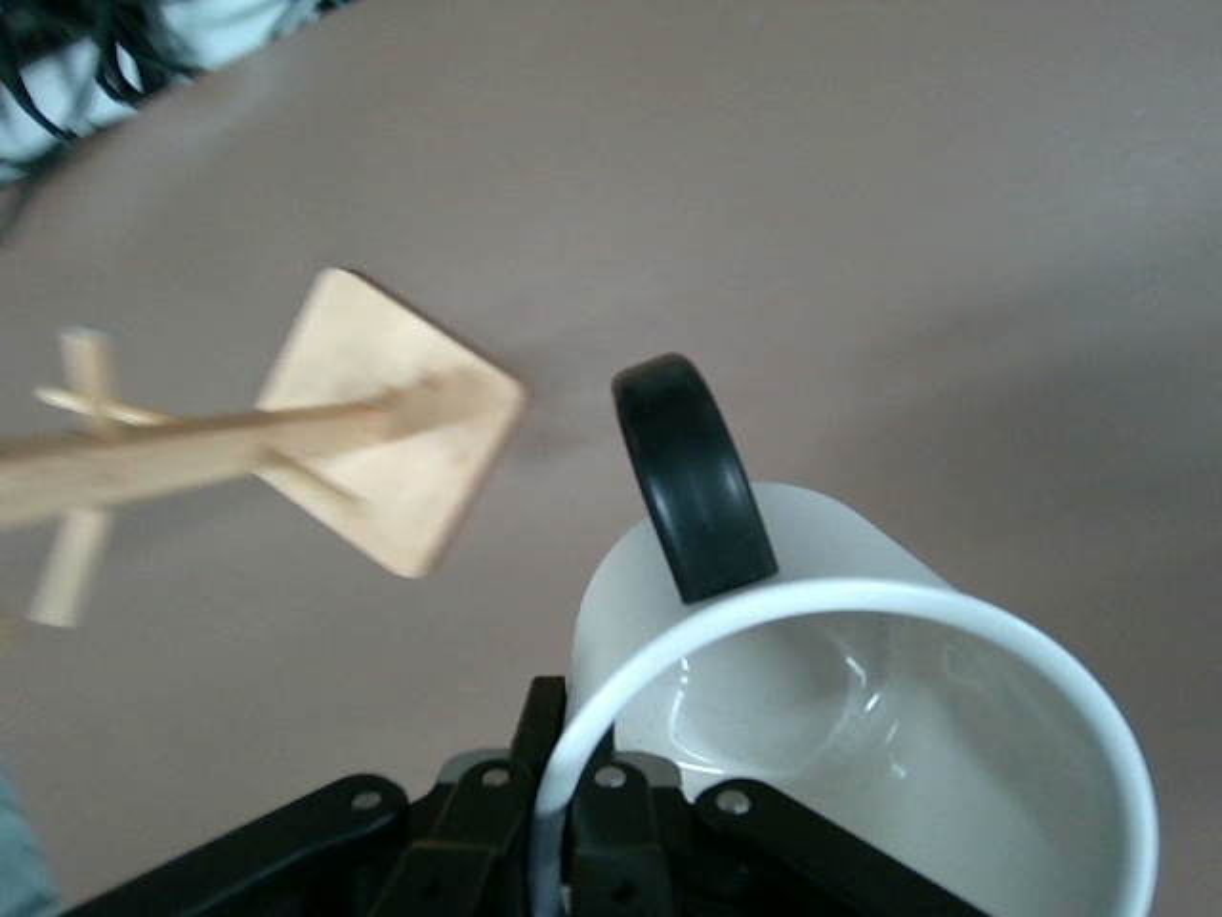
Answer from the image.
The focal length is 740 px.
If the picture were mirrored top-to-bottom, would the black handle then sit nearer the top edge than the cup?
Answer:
No
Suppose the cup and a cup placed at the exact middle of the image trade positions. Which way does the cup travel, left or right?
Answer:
Left
